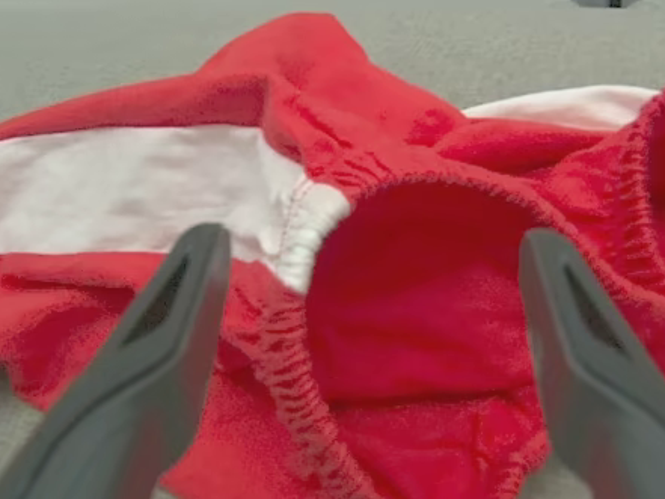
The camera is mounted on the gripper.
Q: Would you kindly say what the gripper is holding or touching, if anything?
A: The gripper does not appear to be holding anything; its fingers are open over the fabric.
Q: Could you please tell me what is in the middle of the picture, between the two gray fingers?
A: It is a piece of red fabric clothing with a white stripe and a gathered, stitched edge.
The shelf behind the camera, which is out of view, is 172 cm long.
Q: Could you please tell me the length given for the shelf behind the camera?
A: 172 cm
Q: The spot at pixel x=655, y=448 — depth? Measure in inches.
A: Judging by eye, the spot at pixel x=655, y=448 is 2.8 inches from the camera.
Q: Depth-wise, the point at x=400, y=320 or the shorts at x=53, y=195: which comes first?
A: In the comparison between the point at x=400, y=320 and the shorts at x=53, y=195, the closer to the camera is the point at x=400, y=320.
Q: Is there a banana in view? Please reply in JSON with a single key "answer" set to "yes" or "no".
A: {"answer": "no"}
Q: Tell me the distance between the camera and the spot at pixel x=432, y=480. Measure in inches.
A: Relative to the camera, the spot at pixel x=432, y=480 sits at a depth of 6.8 inches.
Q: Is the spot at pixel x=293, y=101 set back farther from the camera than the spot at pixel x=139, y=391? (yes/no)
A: Yes
